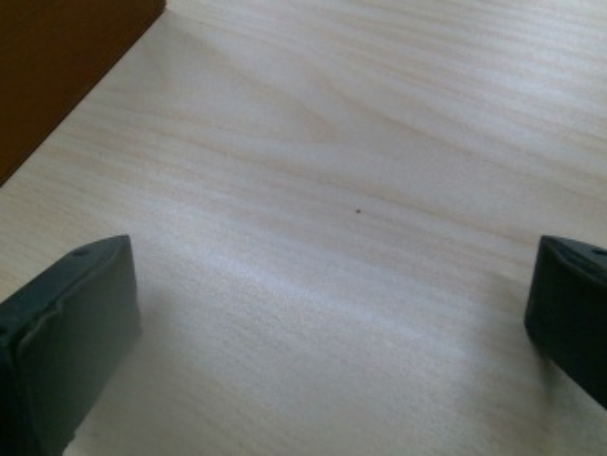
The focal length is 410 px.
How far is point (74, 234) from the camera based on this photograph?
116mm

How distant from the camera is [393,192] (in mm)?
119

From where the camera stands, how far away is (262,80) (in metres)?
0.140

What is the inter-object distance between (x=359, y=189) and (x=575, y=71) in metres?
0.085

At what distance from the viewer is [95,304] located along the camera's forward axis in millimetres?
73

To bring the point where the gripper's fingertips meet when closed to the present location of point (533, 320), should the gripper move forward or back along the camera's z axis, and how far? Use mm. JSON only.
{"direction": "back", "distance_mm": 19}

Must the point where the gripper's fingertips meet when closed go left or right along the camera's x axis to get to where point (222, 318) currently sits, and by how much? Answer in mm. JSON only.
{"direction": "left", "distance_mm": 27}

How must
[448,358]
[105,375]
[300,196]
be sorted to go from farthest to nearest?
1. [300,196]
2. [448,358]
3. [105,375]

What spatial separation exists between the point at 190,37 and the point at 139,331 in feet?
0.353

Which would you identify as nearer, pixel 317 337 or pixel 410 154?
pixel 317 337

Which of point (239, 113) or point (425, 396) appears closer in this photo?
point (425, 396)

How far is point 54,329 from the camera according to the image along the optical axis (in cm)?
6.1

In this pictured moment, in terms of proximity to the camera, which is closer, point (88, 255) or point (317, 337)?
point (88, 255)

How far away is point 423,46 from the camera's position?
144mm

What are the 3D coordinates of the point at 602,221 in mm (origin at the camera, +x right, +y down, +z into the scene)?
(82, -2, 114)

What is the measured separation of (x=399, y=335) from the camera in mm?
102

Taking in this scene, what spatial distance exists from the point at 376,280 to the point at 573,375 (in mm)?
46

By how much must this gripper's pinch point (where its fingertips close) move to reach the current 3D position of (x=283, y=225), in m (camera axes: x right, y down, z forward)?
(-0.012, -0.007, 0.003)

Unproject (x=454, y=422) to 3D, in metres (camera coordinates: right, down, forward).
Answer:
(0.034, 0.044, 0.093)

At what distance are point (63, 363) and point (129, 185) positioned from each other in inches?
2.74

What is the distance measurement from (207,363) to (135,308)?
2.2 cm

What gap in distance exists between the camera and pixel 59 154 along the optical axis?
0.127 meters

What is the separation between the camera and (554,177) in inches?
4.70

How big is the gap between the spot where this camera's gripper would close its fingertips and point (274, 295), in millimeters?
19

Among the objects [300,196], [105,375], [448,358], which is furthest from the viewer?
[300,196]

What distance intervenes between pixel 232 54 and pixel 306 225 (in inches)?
2.88

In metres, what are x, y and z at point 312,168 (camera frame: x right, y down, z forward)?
(0.002, -0.018, 0.124)
